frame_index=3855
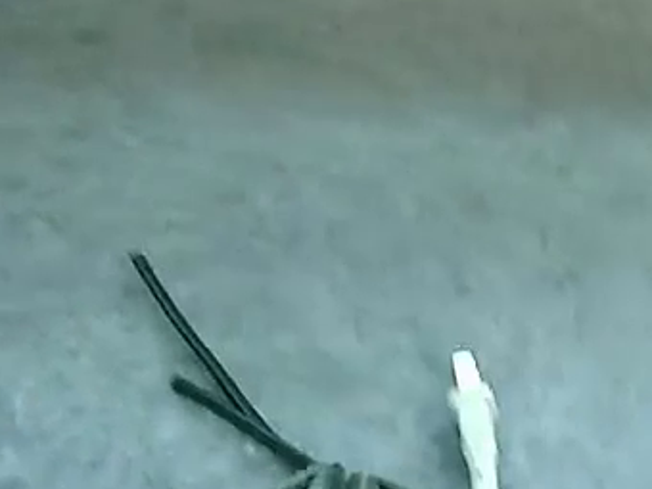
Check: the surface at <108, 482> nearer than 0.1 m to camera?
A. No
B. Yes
A
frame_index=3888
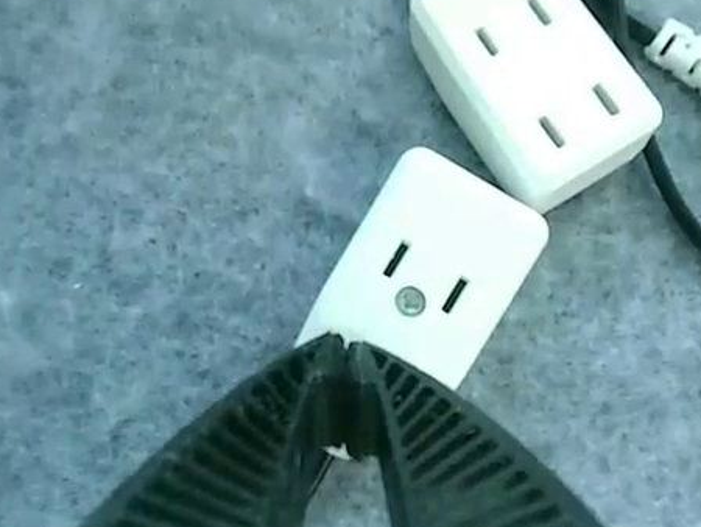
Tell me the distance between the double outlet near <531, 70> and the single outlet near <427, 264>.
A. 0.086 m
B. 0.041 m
B
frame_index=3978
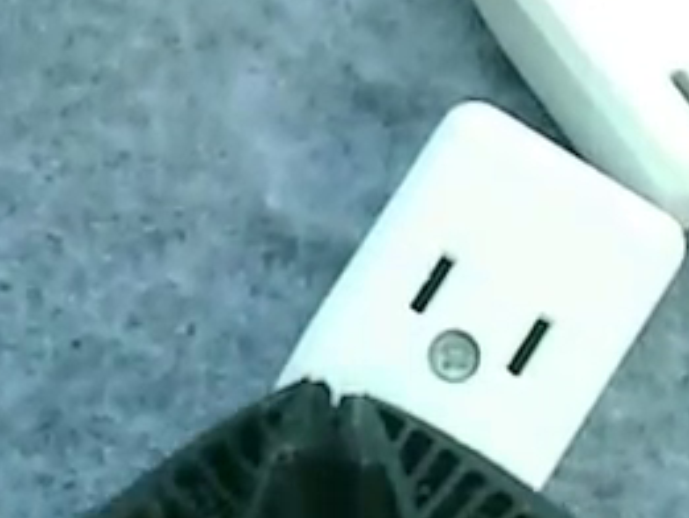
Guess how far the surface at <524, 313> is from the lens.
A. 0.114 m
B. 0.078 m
A
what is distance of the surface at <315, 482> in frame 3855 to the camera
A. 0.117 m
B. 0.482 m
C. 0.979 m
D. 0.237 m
A
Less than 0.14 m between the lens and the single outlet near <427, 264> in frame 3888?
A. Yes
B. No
A
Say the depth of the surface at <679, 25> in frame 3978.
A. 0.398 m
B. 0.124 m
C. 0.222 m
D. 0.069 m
B
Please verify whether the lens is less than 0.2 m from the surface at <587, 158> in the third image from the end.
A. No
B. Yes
A
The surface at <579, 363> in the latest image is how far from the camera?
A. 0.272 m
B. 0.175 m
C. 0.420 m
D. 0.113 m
D
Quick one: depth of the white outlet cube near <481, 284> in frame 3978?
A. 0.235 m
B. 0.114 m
B
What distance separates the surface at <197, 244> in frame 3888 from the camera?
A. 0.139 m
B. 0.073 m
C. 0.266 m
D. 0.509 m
A
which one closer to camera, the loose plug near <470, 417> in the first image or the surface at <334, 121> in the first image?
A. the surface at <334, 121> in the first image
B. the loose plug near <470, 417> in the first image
B
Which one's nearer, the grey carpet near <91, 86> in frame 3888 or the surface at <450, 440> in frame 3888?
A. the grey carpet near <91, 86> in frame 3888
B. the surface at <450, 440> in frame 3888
B
